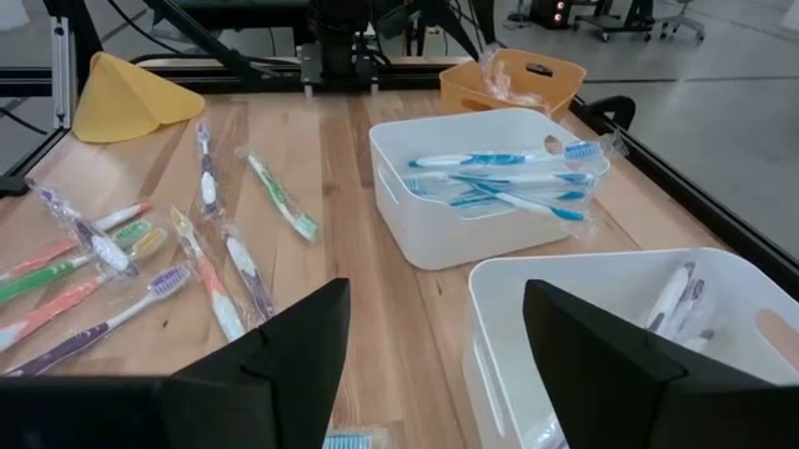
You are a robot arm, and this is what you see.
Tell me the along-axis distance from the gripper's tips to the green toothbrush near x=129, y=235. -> 23.4cm
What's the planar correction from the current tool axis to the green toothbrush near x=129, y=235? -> left: 25.0cm, down: 7.7cm
